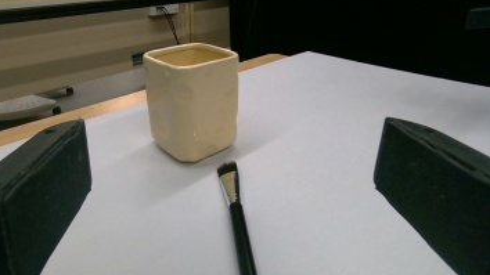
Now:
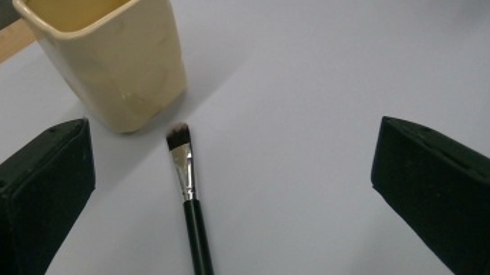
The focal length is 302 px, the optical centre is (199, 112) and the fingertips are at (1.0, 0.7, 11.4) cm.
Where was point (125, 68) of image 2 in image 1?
[202, 102]
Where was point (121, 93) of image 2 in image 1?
[194, 121]
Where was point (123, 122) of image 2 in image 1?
[186, 151]
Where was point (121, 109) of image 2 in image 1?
[188, 137]
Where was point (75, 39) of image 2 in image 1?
[183, 69]
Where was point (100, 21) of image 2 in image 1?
[198, 64]
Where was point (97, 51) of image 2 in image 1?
[192, 82]
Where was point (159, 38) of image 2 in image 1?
[227, 90]
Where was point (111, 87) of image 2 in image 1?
[189, 112]
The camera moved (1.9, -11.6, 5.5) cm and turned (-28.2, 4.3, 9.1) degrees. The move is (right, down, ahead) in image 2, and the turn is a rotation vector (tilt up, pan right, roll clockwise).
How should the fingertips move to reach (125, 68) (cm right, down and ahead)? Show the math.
Match in image 1: (202, 102)
Lens distortion: small
Corrected for the turn = (202, 102) rotated by (28.2, -4.3, -9.1) degrees = (162, -61)
Parallax in y = -61 - 68 = -129 px
Pixels from centre = -61 - 112 = -173 px
Depth = (focal length · move down - pixels from centre · move ahead) / parallax = (302 · (-11.6) - (-173) · 5.5) / (-129) = (-3503.2 - (-951.5)) / (-129) = -2551.7 / (-129) = 19.8 cm
Right of the camera = (x - centre x) · depth / focal length = (125 - 199) · 19.8 / 302 = -4.9 cm
Down from the camera = (y - centre y) · depth / focal length = (68 - 112) · 19.8 / 302 = -2.9 cm
Offset = (right, down, depth) - fingertips = (-4.9, -2.9, 19.8) - (1.0, 0.7, 11.4) = (-5.9, -3.6, 8.4) cm
Is that point where the fingertips would close? no
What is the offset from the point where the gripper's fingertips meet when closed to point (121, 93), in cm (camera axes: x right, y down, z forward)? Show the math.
Match in image 1: (194, 121)
Lens distortion: small
Corrected for the turn = (194, 121) rotated by (28.2, -4.3, -9.1) degrees = (158, -35)
Parallax in y = -35 - 93 = -128 px
Pixels from centre = -35 - 112 = -147 px
Depth = (focal length · move down - pixels from centre · move ahead) / parallax = (302 · (-11.6) - (-147) · 5.5) / (-128) = (-3503.2 - (-808.5)) / (-128) = -2694.7 / (-128) = 21.1 cm
Right of the camera = (x - centre x) · depth / focal length = (121 - 199) · 21.1 / 302 = -5.4 cm
Down from the camera = (y - centre y) · depth / focal length = (93 - 112) · 21.1 / 302 = -1.3 cm
Offset = (right, down, depth) - fingertips = (-5.4, -1.3, 21.1) - (1.0, 0.7, 11.4) = (-6.4, -2.0, 9.7) cm
Is that point where the fingertips would close? no
